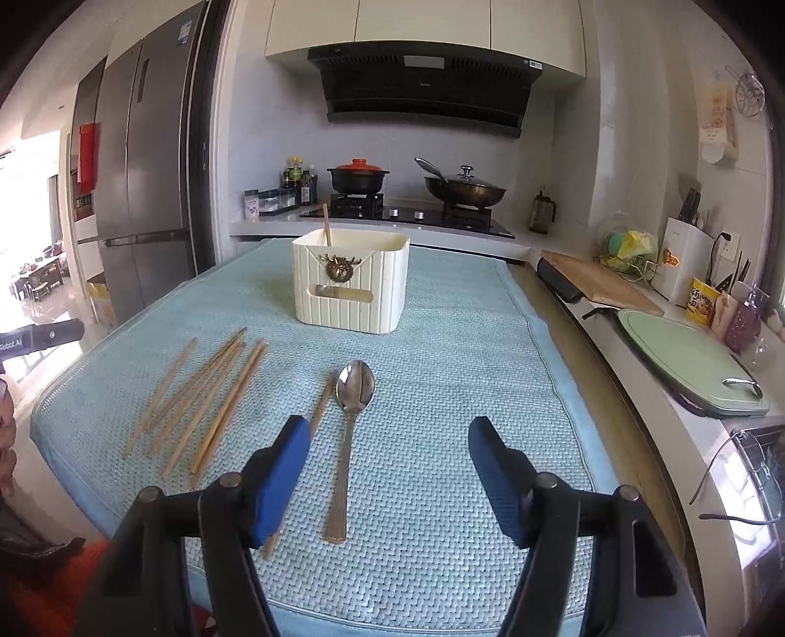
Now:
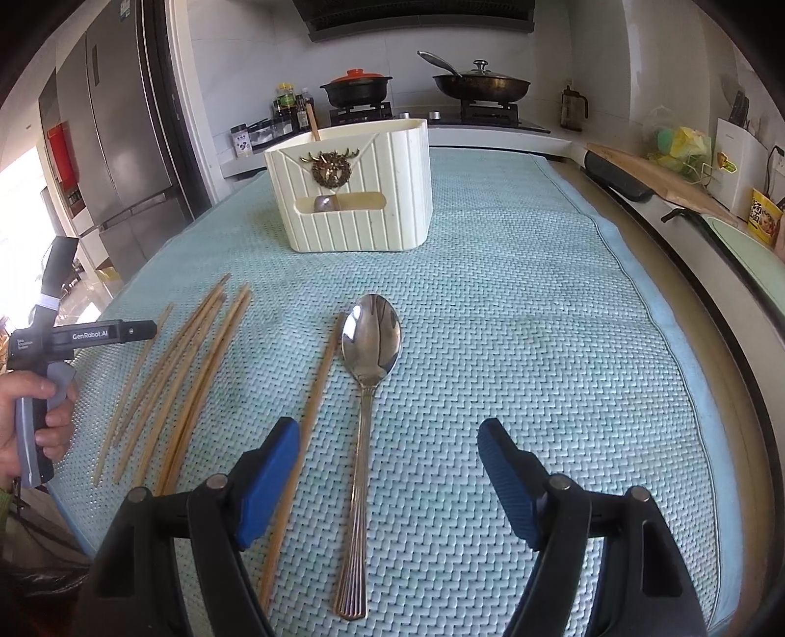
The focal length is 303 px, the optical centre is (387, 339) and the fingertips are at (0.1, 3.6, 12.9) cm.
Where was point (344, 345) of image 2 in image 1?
[338, 388]
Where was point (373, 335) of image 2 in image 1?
[357, 384]
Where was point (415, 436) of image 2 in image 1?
[379, 444]
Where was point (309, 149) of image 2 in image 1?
[327, 251]
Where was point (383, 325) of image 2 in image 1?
[365, 379]
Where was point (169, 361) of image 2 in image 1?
[200, 381]
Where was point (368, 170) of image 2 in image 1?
[364, 274]
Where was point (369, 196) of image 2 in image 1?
[362, 293]
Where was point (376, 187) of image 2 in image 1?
[368, 287]
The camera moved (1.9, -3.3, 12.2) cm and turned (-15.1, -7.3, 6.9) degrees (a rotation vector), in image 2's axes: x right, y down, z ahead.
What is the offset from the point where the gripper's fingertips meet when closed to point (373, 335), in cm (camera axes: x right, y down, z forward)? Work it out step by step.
Match in image 1: (357, 384)
Lens distortion: small
With the camera's turn undone = (357, 384) rotated by (15.1, 7.3, -6.9) degrees = (397, 305)
Parallax in y = 305 - 335 = -30 px
Pixels from centre = 305 - 339 = -34 px
Depth = (focal length × move down - pixels from centre × move ahead) / parallax = (303 × (-3.3) - (-34) × 12.2) / (-30) = (-999.9 - (-414.8)) / (-30) = -585.1 / (-30) = 19.5 cm
Right of the camera = (x - centre x) × depth / focal length = (373 - 387) × 19.5 / 303 = -0.9 cm
Down from the camera = (y - centre y) × depth / focal length = (335 - 339) × 19.5 / 303 = -0.3 cm
From the fingertips = (right, down, depth) - fingertips = (-0.9, -0.3, 19.5) - (0.1, 3.6, 12.9) = (-1.0, -3.9, 6.6) cm
Between the fingers? no
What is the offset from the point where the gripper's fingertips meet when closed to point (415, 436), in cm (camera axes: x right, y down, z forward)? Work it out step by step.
Match in image 1: (379, 444)
Lens distortion: small
With the camera's turn undone = (379, 444) rotated by (15.1, 7.3, -6.9) degrees = (425, 359)
Parallax in y = 359 - 436 = -77 px
Pixels from centre = 359 - 339 = 20 px
Depth = (focal length × move down - pixels from centre × move ahead) / parallax = (303 × (-3.3) - 20 × 12.2) / (-77) = (-999.9 - 244) / (-77) = -1243.9 / (-77) = 16.2 cm
Right of the camera ≈ 1.5 cm
Down from the camera ≈ 5.4 cm
From the fingertips = (right, down, depth) - fingertips = (1.5, 5.4, 16.2) - (0.1, 3.6, 12.9) = (1.4, 1.8, 3.3) cm
Between the fingers? no
